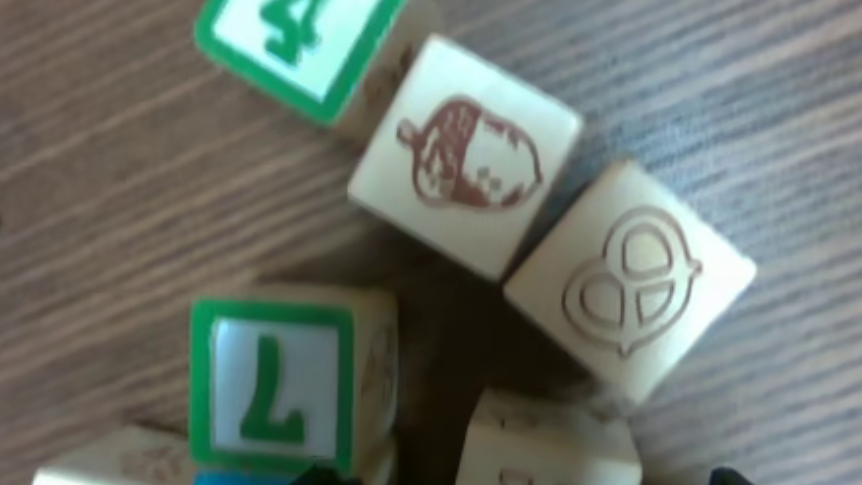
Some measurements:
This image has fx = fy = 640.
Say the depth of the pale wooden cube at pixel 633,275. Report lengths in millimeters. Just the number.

102

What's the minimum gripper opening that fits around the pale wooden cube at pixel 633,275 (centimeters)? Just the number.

3

